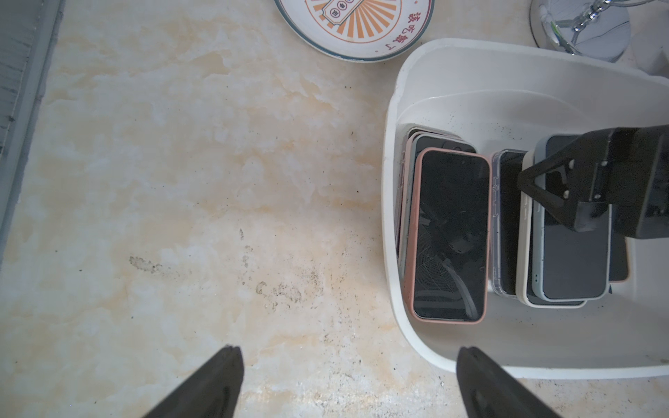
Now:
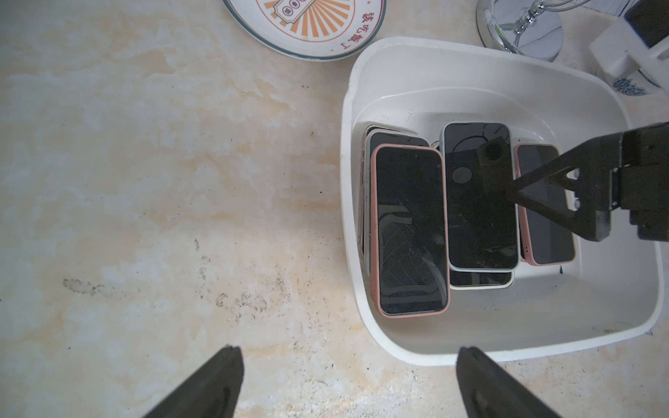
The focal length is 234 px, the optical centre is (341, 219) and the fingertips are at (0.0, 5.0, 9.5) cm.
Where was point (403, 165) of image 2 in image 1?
[449, 170]
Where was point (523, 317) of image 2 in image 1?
[563, 335]
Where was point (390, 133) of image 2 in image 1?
[434, 137]
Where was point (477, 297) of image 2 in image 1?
[513, 310]
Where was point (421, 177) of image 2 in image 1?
[466, 183]
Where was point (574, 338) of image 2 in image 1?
[622, 364]
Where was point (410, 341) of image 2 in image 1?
[441, 347]
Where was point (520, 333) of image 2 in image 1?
[560, 352]
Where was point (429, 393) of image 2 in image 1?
[455, 401]
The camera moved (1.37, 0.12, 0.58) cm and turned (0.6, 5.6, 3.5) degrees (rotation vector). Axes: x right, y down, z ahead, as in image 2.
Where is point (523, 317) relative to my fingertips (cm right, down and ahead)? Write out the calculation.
Same point in image 1: (563, 335)
Lens distortion: small
Without the rotation = (563, 335) rotated by (-0.6, -5.6, -3.5) degrees = (530, 316)
Parallax in x = 530 - 523 = 7 px, too small to triangulate
Depth ≈ 26.2 cm
Right of the camera ≈ 20.2 cm
Down from the camera ≈ 10.1 cm
Offset = (right, down, depth) - fingertips = (20.2, 10.1, 26.2) - (0.0, 5.0, 9.5) = (20.2, 5.1, 16.7) cm
Is that point where the fingertips would close? no
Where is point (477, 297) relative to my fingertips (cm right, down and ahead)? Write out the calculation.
Same point in image 1: (513, 310)
Lens distortion: small
Without the rotation = (513, 310) rotated by (-0.6, -5.6, -3.5) degrees = (485, 298)
Parallax in x = 485 - 477 = 8 px, too small to triangulate
Depth ≈ 27.7 cm
Right of the camera ≈ 15.9 cm
Down from the camera ≈ 8.6 cm
Offset = (right, down, depth) - fingertips = (15.9, 8.6, 27.7) - (0.0, 5.0, 9.5) = (15.9, 3.6, 18.2) cm
Is that point where the fingertips would close? no
